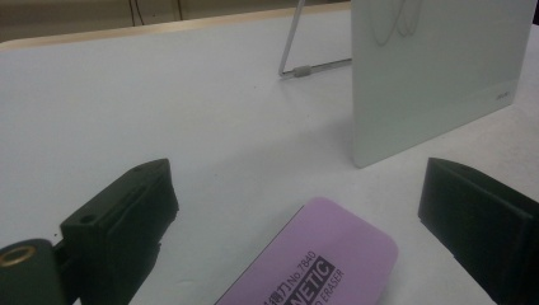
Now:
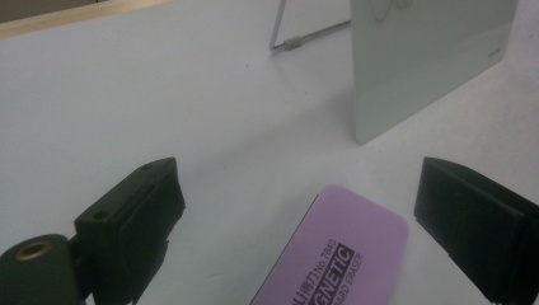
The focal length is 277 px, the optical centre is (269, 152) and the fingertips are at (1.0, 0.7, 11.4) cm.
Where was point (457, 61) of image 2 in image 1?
[463, 98]
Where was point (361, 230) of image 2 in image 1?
[345, 246]
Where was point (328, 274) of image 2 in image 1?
[302, 287]
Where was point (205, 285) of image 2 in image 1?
[172, 290]
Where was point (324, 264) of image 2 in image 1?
[300, 277]
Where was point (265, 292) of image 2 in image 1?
[229, 298]
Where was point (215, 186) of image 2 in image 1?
[205, 192]
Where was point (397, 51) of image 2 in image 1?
[399, 77]
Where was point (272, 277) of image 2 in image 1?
[240, 283]
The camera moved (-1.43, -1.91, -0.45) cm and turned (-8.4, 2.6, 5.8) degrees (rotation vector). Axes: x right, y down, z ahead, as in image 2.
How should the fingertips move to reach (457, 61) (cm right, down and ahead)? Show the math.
In image 1: (463, 98)
Lens distortion: small
Without the rotation = (463, 98) rotated by (8.4, -2.6, -5.8) degrees = (444, 37)
Disparity in y = 37 - 61 = -24 px
Pixels from centre = 37 - 152 = -115 px
Depth = (focal length * move down - pixels from centre * move ahead) / disparity = (277 * (-1.91) - (-115) * (-0.45)) / (-24) = (-529.07 - 51.75) / (-24) = -580.82 / (-24) = 24.2 cm
Right of the camera: about 16.6 cm
Down from the camera: about -8.1 cm
Offset = (right, down, depth) - fingertips = (16.6, -8.1, 24.2) - (1.0, 0.7, 11.4) = (15.6, -8.8, 12.8) cm
Is that point where the fingertips would close? no
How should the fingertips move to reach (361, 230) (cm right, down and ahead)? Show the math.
In image 1: (345, 246)
Lens distortion: small
Without the rotation = (345, 246) rotated by (8.4, -2.6, -5.8) degrees = (336, 195)
Disparity in y = 195 - 230 = -35 px
Pixels from centre = 195 - 152 = 43 px
Depth = (focal length * move down - pixels from centre * move ahead) / disparity = (277 * (-1.91) - 43 * (-0.45)) / (-35) = (-529.07 - (-19.35)) / (-35) = -509.72 / (-35) = 14.6 cm
Right of the camera = (x - centre x) * depth / focal length = (361 - 269) * 14.6 / 277 = 4.8 cm
Down from the camera = (y - centre y) * depth / focal length = (230 - 152) * 14.6 / 277 = 4.1 cm
Offset = (right, down, depth) - fingertips = (4.8, 4.1, 14.6) - (1.0, 0.7, 11.4) = (3.8, 3.4, 3.2) cm
Is that point where the fingertips would close? no
